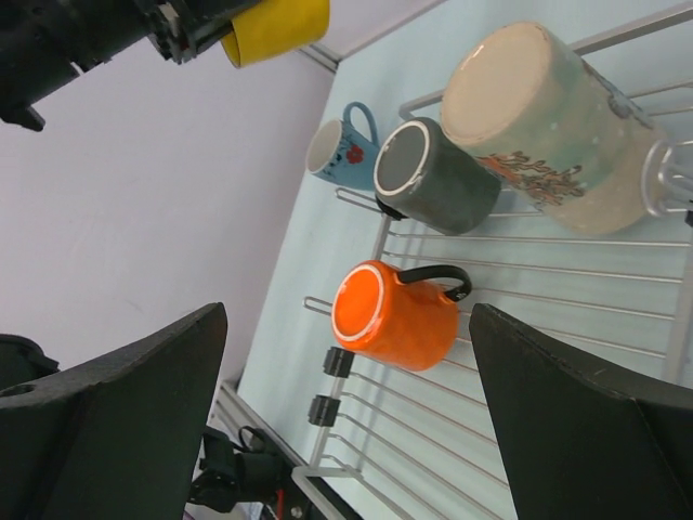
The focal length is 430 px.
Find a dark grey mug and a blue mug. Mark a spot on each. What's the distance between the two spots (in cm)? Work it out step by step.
Dark grey mug: pixel (427, 179), depth ≈ 35.0 cm
Blue mug: pixel (340, 157), depth ≈ 55.3 cm
Gap across the image ≈ 10.2 cm
Depth gap = 55.3 − 35.0 = 20.3 cm
Distance = √(gap across the image² + depth gap²) = √(10.2² + 20.3²) = 22.7 cm
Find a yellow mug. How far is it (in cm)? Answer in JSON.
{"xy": [273, 27], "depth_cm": 32.5}
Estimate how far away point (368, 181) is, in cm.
59.7
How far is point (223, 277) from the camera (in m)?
0.861
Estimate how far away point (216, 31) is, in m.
0.305
